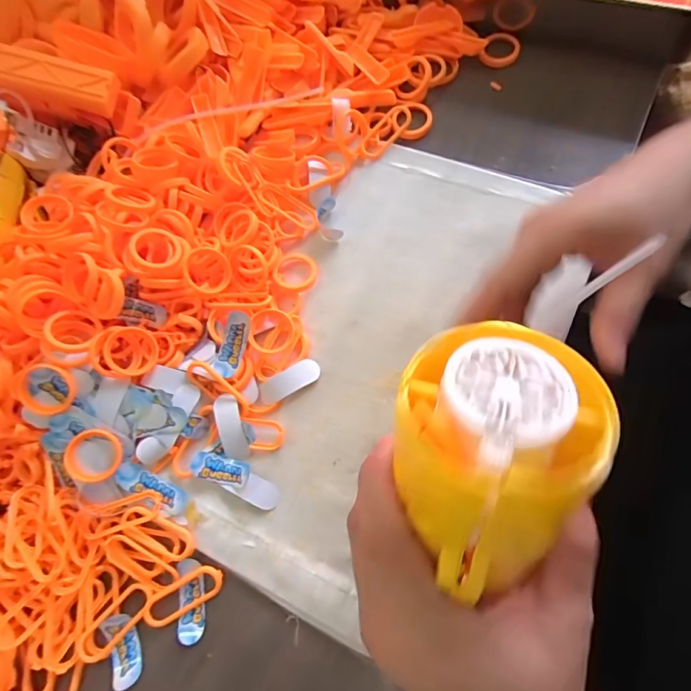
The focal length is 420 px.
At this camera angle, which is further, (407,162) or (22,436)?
(407,162)

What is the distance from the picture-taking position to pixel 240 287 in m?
0.324

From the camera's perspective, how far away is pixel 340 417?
0.294 m

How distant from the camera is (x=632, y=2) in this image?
305 mm

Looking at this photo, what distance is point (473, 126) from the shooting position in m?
0.356

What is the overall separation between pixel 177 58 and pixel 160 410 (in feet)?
1.022

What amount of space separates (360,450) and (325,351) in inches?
2.98

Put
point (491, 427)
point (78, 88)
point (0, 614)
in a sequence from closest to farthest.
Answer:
1. point (491, 427)
2. point (0, 614)
3. point (78, 88)

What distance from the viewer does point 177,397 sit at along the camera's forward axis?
29.8 cm

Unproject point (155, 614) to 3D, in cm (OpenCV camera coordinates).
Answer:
(-12.4, 17.5, 27.5)

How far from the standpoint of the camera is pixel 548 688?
138mm

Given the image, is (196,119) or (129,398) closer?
(129,398)

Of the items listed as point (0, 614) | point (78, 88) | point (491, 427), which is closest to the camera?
point (491, 427)

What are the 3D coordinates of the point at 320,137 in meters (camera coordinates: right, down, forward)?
(-0.021, -0.180, 0.366)

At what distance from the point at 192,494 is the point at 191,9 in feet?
1.375

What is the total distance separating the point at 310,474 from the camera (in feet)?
0.949

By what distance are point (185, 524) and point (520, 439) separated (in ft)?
0.835

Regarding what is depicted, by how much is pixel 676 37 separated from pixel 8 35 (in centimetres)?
54.6

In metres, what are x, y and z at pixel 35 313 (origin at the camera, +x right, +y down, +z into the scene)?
(-0.219, -0.022, 0.298)

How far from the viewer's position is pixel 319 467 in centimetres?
29.0

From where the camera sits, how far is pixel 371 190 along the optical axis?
34.9 centimetres

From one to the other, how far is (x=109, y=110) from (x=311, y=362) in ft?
0.852

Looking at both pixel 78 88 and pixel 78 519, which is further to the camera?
pixel 78 88
